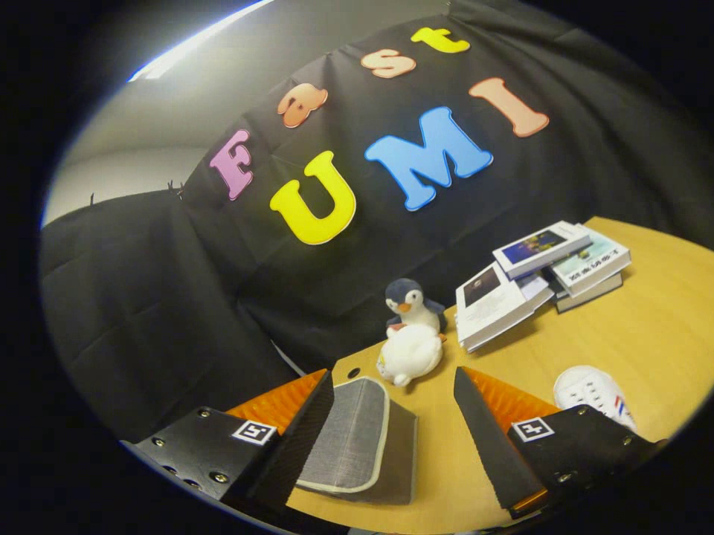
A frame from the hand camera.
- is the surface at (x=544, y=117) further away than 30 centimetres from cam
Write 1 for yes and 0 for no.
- 1
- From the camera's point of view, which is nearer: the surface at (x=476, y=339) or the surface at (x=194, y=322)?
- The surface at (x=476, y=339), I think.
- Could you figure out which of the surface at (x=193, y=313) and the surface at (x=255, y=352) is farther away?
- The farther one is the surface at (x=255, y=352).
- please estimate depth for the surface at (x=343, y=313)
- 98.5 centimetres, roughly.
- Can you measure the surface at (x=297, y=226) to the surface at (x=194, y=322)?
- Just about 65.0 centimetres.
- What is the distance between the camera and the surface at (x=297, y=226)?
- It's 92.4 centimetres away.
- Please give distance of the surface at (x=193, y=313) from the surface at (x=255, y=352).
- Estimated: 36.1 centimetres.
